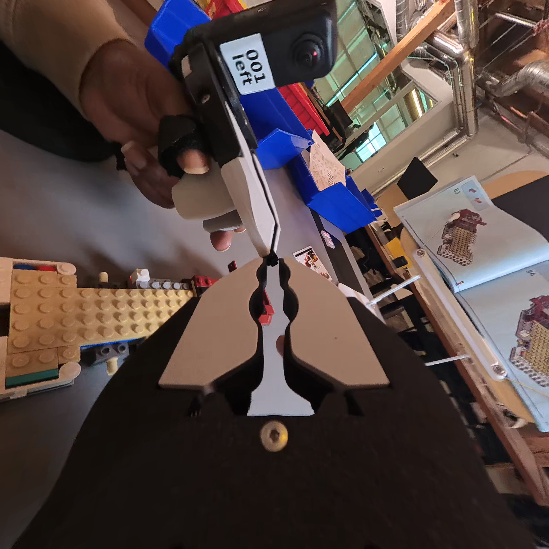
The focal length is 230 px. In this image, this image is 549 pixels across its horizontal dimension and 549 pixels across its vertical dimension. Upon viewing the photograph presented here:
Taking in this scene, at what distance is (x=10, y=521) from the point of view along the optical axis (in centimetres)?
9.1

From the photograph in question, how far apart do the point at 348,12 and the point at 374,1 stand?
61.66 inches

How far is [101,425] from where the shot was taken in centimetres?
5.5

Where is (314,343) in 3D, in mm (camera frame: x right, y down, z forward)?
(13, 23, 75)

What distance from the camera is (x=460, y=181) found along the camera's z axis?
39.6cm

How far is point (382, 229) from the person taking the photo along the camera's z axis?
8.401 ft

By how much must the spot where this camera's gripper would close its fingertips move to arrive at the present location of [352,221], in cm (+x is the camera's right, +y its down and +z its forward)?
(24.4, -15.9, 57.8)

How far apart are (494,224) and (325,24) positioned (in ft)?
1.254

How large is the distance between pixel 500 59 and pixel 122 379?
5608 mm

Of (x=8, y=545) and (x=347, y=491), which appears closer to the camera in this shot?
(x=347, y=491)

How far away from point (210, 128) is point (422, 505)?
0.524 feet

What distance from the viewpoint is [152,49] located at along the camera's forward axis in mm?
318

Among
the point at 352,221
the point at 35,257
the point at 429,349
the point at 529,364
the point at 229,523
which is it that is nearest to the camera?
the point at 229,523

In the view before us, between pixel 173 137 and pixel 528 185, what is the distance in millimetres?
523

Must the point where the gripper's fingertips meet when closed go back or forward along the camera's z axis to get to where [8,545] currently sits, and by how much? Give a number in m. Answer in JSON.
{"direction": "back", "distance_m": 0.056}

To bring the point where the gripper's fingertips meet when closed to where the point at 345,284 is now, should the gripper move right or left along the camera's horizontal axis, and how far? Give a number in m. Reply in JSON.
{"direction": "right", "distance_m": 0.161}

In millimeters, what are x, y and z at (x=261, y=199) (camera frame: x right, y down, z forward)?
(-8, -44, 135)

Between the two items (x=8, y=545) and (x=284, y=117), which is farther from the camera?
(x=284, y=117)

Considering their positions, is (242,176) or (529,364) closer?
(242,176)

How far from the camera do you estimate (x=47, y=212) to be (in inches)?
6.09

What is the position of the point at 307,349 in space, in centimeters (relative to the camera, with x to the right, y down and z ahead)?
(1.1, 2.4, 7.3)

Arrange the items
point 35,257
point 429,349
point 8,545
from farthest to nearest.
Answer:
point 429,349 > point 35,257 > point 8,545

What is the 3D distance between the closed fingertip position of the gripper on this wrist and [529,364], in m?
0.389

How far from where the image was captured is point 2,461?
0.315 ft

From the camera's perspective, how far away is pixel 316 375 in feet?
0.216

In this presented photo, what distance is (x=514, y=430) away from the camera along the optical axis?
136.6 centimetres

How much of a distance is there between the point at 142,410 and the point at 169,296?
118 millimetres
